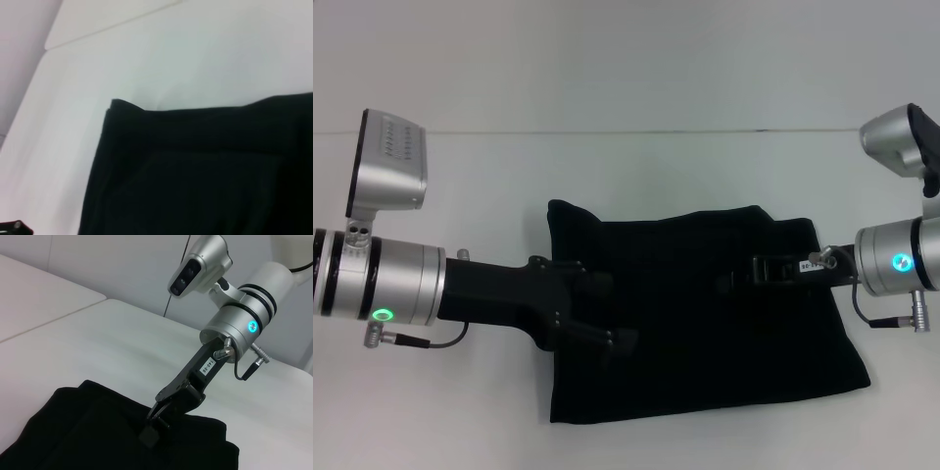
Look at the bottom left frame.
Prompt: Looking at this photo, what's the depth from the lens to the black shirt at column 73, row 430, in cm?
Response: ~34.3 centimeters

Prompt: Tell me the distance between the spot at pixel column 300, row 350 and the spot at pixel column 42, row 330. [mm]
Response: ~652 millimeters

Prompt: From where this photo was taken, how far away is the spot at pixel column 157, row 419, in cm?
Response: ~36.7 centimeters

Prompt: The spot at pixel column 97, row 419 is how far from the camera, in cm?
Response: ~37.1 centimeters

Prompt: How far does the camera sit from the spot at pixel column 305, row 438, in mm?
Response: ~488 millimeters

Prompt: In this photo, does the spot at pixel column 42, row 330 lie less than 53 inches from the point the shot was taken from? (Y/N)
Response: Y

